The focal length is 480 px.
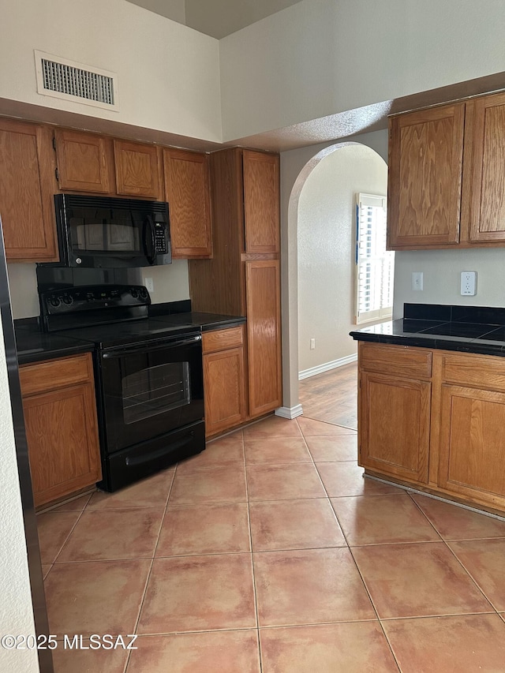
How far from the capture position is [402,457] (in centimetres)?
271

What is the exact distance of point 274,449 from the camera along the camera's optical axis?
11.1 feet

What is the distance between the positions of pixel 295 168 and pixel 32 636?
10.8 ft

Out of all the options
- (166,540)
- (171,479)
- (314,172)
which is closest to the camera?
(166,540)

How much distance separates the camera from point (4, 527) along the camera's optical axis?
45.5 inches

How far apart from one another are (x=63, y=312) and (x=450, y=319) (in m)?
2.44

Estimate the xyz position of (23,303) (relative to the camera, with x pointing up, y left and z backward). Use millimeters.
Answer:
(204, 1412, -2928)

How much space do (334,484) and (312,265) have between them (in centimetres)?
284

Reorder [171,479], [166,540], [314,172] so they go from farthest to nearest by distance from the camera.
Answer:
[314,172], [171,479], [166,540]

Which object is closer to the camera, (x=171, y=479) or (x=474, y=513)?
(x=474, y=513)

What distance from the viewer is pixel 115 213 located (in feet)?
9.86

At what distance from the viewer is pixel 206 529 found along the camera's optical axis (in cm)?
242

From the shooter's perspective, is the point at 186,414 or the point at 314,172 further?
the point at 314,172

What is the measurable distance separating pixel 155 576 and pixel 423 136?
8.53 ft

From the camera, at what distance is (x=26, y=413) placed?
242cm

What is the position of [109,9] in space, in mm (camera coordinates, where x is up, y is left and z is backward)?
(1772, 775, -2572)

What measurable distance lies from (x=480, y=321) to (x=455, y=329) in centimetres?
23

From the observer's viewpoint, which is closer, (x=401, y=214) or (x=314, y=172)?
(x=401, y=214)

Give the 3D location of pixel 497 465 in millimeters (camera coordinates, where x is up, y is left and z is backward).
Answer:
(-637, -1213, -2354)

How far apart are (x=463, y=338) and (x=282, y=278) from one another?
1.70 meters

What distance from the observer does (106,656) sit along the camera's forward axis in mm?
1672

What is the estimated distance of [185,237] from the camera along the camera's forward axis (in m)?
3.50

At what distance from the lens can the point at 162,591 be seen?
1982mm
